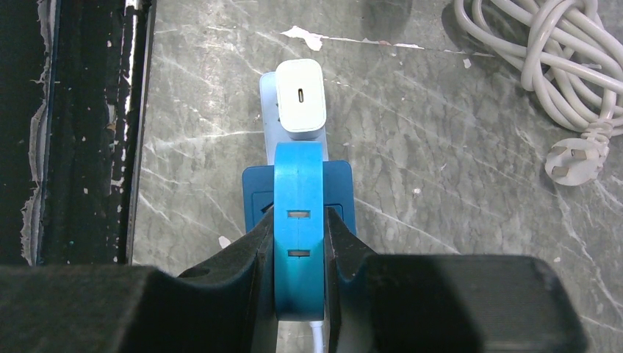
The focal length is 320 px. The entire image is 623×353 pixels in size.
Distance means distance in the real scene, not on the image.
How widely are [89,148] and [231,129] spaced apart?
11.5cm

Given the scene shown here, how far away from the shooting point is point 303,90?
7.37 inches

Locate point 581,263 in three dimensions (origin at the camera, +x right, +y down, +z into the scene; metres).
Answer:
(0.220, 0.074, 0.262)

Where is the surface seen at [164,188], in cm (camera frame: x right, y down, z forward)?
(-12.3, 1.1, 25.5)

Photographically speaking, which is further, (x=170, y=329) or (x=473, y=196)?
(x=473, y=196)

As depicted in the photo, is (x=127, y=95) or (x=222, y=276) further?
(x=127, y=95)

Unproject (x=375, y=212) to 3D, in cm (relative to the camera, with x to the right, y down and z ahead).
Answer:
(4.7, 3.1, 25.8)

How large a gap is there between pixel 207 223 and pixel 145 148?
7.8 cm

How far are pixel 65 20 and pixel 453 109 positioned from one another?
0.318m

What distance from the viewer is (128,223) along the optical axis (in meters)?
0.254

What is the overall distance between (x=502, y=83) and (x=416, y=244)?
149 millimetres

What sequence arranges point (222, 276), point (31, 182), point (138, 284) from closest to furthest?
point (138, 284), point (222, 276), point (31, 182)

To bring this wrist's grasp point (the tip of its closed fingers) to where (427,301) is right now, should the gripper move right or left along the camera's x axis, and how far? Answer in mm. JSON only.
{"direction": "right", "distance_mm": 17}

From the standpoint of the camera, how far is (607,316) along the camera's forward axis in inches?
10.29

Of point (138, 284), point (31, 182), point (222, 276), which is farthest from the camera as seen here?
point (31, 182)

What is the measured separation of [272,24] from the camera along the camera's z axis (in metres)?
0.255

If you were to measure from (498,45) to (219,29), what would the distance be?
21.8 centimetres

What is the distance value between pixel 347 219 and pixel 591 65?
0.255 metres

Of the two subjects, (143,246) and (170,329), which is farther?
(143,246)

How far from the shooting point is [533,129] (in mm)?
261

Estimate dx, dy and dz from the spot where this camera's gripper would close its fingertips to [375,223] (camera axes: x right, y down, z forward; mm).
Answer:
(53, 20, 109)

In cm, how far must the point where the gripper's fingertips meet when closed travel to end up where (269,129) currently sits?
9.8

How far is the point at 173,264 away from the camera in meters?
0.255

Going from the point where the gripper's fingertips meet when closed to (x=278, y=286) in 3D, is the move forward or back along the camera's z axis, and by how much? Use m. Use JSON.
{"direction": "back", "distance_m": 0.043}

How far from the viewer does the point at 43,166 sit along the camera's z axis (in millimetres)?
249

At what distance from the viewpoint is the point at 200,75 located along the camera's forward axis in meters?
0.255

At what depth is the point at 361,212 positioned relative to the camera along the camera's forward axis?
0.258 meters
